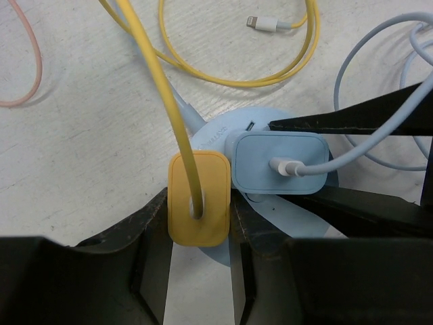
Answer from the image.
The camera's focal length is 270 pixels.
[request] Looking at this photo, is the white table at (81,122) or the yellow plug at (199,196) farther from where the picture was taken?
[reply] white table
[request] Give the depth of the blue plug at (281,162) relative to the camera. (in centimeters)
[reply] 10.3
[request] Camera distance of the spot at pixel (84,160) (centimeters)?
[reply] 18.2
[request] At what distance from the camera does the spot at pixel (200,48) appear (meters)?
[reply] 0.184
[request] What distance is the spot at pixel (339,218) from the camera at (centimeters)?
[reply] 11.0
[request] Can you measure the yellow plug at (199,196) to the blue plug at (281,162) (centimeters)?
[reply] 3.5
